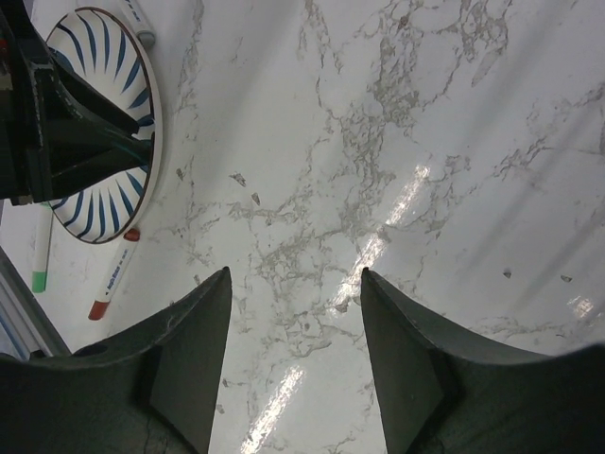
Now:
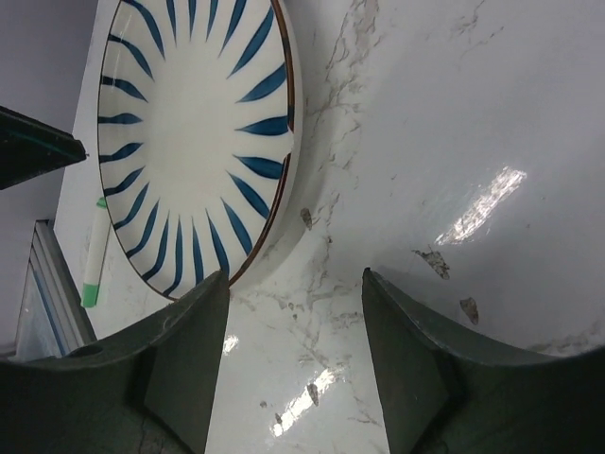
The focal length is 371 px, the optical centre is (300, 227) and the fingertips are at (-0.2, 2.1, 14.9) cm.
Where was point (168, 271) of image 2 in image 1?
[96, 228]
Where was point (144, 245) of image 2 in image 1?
[77, 216]
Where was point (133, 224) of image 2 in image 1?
[68, 203]
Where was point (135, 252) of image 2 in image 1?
[71, 222]
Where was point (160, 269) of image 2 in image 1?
[90, 228]
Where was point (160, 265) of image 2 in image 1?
[90, 226]
